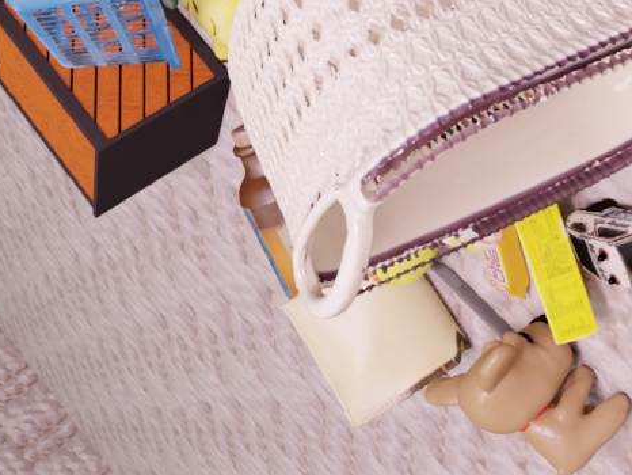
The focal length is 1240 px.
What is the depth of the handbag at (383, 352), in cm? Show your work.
Endpoints: (292, 297), (367, 423)
Actual size: about 11.6 cm
Apparent size = sqrt((367 - 292)^2 + (423 - 297)^2) = 147 px
Depth = focal length * actual size / apparent size = 1240 * 11.6 / 147 = 97.9 cm
